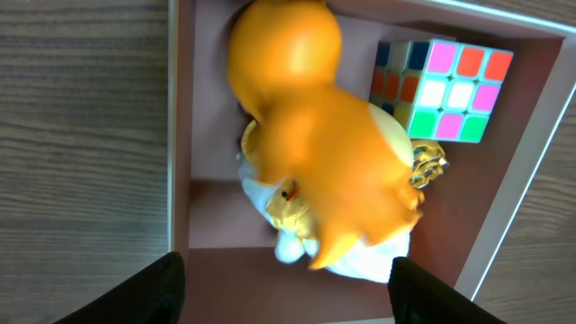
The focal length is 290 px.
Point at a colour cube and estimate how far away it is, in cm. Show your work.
Position in the image: (438, 76)
Endpoints: (430, 139), (447, 40)
Span in pixels = √((447 - 430)² + (139 - 40)²) = 100 px
Physical span ≈ 5.6 cm
Distance from the camera = focal length × physical span / span in pixels = 290 × 5.6 / 100 = 16.2 cm
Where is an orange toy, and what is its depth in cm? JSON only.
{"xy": [335, 147], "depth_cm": 14.5}
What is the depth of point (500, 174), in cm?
17.6
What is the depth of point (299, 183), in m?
0.157
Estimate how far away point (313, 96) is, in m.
0.148
